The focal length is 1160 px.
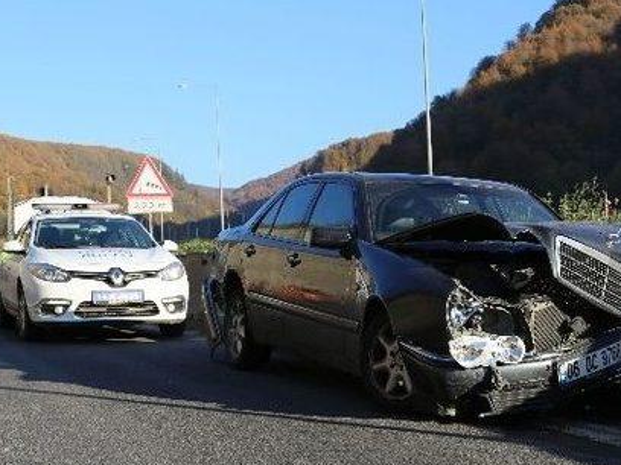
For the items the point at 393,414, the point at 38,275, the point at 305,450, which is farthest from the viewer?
the point at 38,275

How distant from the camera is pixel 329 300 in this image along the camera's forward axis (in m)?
7.75

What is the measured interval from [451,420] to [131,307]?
238 inches

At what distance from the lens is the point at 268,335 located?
8.93 m

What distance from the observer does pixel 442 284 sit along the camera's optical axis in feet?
21.1

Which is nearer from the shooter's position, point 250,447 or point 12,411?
point 250,447

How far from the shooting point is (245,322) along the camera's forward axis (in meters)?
9.43

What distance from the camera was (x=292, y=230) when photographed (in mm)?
8749

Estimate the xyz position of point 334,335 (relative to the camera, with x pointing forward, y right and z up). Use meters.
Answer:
(7.70, 0.16, -0.68)

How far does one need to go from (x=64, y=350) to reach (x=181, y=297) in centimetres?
162

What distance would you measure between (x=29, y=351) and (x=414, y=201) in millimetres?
5046

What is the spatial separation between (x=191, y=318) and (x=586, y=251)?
371 inches

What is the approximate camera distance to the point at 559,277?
6372mm

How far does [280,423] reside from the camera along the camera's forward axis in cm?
682

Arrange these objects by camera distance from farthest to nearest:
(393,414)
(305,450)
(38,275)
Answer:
(38,275), (393,414), (305,450)

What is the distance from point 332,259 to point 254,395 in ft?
3.63

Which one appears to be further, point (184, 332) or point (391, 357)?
point (184, 332)

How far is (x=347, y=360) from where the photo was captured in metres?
7.53

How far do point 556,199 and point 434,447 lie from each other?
11611mm

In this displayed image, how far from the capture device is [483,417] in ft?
22.3

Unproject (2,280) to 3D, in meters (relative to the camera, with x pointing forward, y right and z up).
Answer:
(14.23, -3.82, -0.60)

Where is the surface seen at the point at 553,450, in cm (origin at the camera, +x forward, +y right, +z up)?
(593, 122, -110)
